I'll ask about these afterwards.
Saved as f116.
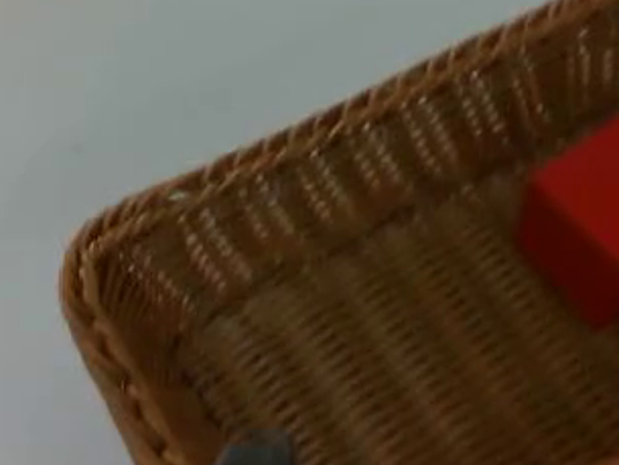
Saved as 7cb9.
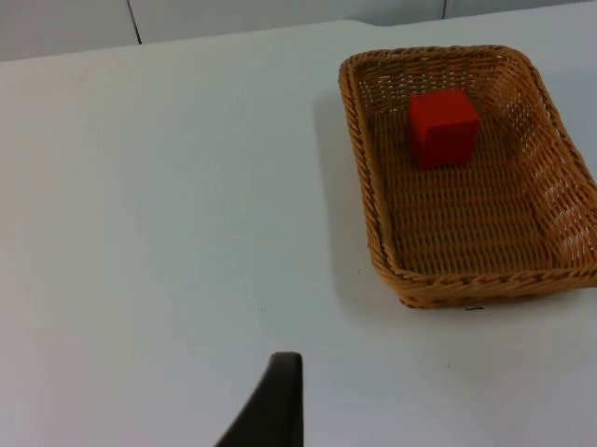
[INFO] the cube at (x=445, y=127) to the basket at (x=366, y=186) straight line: 10 cm
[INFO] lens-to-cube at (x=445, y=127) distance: 49 cm
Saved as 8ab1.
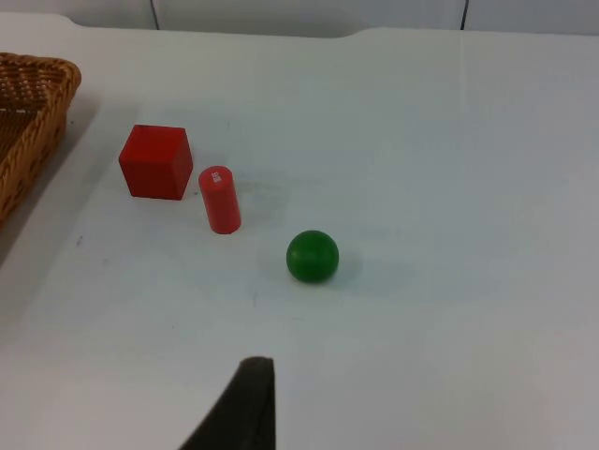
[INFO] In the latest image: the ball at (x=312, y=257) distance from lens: 44 cm
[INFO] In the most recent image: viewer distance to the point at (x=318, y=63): 67 cm
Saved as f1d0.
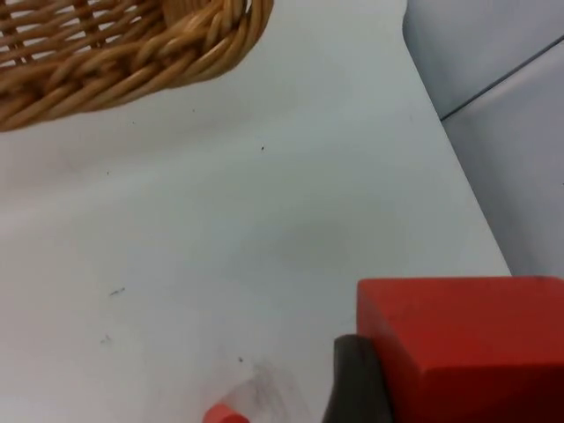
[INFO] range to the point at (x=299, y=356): 45 cm
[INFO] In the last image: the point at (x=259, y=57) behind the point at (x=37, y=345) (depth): 10 cm
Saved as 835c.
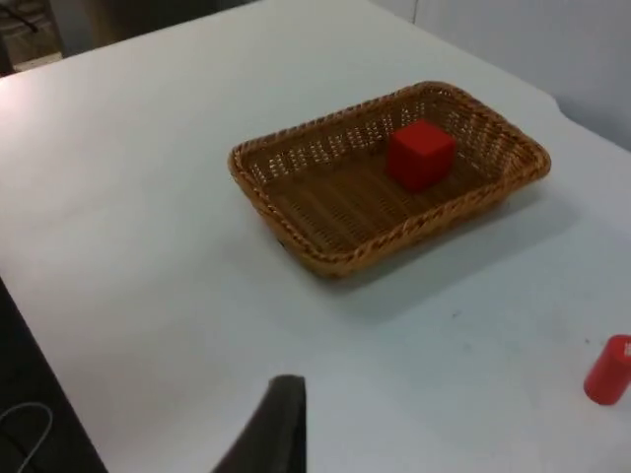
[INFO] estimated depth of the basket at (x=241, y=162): 58 cm
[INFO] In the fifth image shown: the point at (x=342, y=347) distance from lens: 51 cm
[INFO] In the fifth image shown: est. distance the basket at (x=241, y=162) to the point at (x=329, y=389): 24 cm
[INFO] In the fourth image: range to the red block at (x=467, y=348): 9 cm
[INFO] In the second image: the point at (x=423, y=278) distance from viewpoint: 39 cm
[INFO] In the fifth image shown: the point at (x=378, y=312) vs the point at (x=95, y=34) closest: the point at (x=378, y=312)
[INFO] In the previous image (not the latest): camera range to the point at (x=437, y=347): 9 cm
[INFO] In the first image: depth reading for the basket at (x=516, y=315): 47 cm
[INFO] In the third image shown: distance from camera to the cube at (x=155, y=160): 50 cm
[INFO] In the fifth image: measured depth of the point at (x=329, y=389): 48 cm
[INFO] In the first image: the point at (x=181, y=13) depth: 57 cm
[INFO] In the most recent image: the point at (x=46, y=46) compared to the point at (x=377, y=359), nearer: the point at (x=377, y=359)
